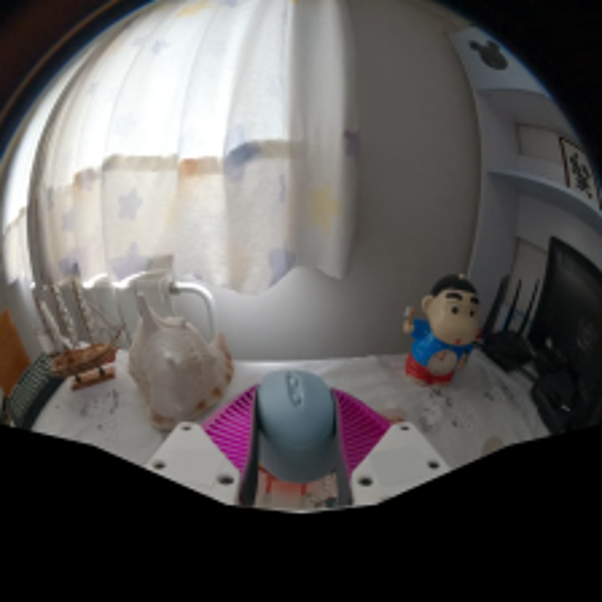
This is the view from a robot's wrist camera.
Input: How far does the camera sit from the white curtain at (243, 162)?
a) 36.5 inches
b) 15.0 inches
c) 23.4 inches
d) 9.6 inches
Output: b
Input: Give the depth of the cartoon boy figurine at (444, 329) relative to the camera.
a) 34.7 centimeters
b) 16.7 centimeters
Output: a
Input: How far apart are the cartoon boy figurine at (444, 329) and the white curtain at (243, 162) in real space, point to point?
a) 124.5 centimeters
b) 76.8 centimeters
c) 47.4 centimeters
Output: c
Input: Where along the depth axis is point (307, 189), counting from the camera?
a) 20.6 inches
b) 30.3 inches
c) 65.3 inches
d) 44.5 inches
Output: a
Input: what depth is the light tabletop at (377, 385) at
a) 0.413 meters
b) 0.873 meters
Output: a
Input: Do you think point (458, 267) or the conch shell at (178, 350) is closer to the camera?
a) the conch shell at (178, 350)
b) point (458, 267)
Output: a
